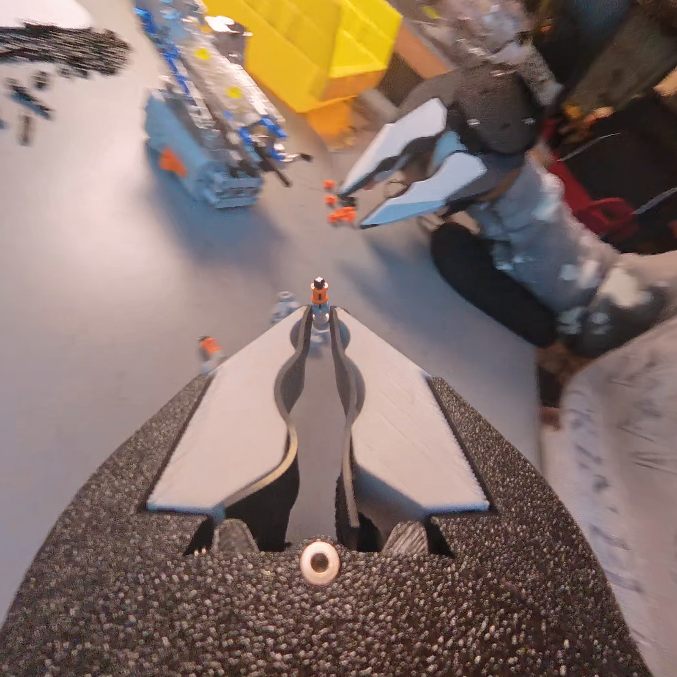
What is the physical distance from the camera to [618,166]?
117.1 cm

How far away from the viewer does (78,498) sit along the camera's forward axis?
0.064 meters

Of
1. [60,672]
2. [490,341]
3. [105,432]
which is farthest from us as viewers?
[490,341]

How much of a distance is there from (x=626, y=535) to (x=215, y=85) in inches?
15.29

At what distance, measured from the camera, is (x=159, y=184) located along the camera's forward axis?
22.6 centimetres

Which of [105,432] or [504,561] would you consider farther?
[105,432]

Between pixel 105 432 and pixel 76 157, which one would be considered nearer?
pixel 105 432

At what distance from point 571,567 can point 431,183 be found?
0.860 feet

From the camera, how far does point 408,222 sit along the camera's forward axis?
39.8 centimetres

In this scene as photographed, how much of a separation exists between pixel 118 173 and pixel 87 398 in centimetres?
15.3

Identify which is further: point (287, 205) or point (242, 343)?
point (287, 205)

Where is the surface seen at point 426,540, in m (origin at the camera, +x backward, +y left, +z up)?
(-0.058, -0.015, -0.035)

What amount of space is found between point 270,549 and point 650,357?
0.330m

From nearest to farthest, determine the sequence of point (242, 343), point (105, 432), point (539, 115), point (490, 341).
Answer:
point (105, 432) < point (242, 343) < point (539, 115) < point (490, 341)

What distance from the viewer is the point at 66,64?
23.6 cm

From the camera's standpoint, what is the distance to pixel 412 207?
265 millimetres

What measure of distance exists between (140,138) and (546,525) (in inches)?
12.10

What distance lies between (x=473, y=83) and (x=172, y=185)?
9.27 inches

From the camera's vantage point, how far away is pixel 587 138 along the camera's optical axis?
127.4 cm

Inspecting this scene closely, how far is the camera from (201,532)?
0.191 feet

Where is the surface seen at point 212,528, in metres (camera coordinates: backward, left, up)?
(-0.060, 0.023, -0.034)

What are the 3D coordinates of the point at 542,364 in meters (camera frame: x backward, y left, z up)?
(-0.394, -0.228, -0.030)

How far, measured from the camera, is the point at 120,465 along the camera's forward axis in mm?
69
